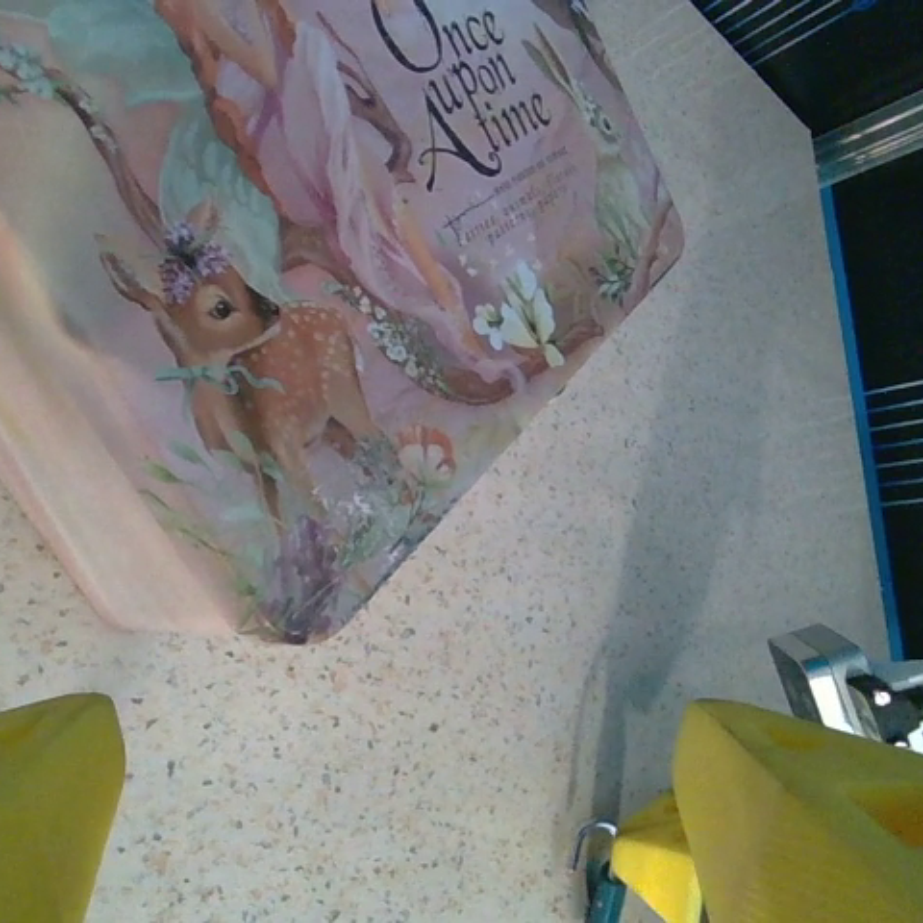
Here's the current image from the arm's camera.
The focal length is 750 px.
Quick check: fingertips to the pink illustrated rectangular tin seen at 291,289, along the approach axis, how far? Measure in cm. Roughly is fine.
That'd be 9 centimetres.
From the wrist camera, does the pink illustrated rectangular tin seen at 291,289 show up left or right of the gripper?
From what I can see, left.
